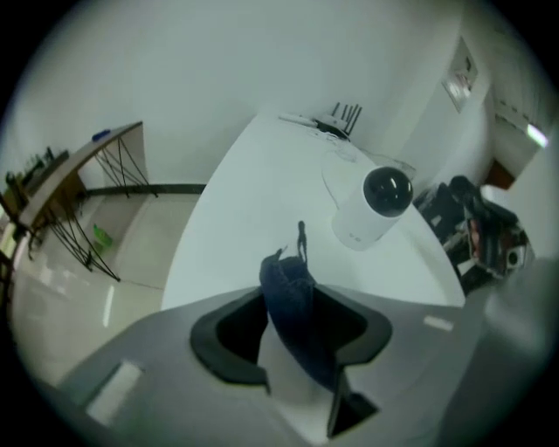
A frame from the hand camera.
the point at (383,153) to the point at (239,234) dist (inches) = 52.1
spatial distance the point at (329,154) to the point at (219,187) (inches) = 14.9
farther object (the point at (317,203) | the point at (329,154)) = point at (329,154)
